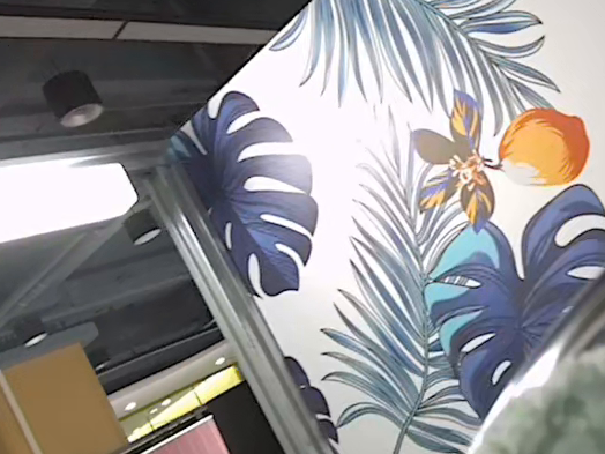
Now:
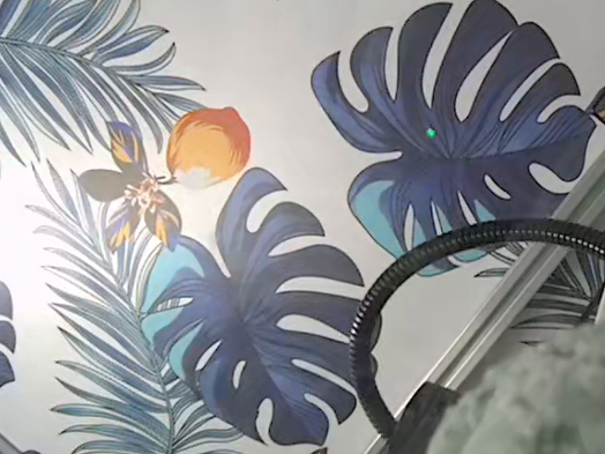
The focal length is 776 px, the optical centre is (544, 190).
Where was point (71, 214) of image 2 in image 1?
[394, 162]
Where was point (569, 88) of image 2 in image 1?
out of view
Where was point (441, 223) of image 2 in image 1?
out of view
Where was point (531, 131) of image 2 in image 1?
out of view
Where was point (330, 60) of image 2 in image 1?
out of view
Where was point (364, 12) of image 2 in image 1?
out of view
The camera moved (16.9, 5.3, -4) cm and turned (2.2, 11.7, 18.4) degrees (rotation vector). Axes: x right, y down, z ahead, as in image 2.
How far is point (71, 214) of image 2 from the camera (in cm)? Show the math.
Same point in image 1: (394, 162)
Lens distortion: small
Without the rotation = (394, 162) rotated by (-2.2, -11.7, -18.4) degrees = (227, 269)
Shift in x = 227 − 71 = 156 px
Pixels from centre = 227 − 544 = -317 px
Depth = (focal length × move right − pixels from centre × move ahead) / shift = (776 × 16.9 − (-317) × (-4)) / 156 = (13114.4 − 1268) / 156 = 11846.4 / 156 = 75.9 cm
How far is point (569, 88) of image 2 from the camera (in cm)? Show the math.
Same point in image 1: out of view, so can't triangulate
Depth ≈ 69.7 cm
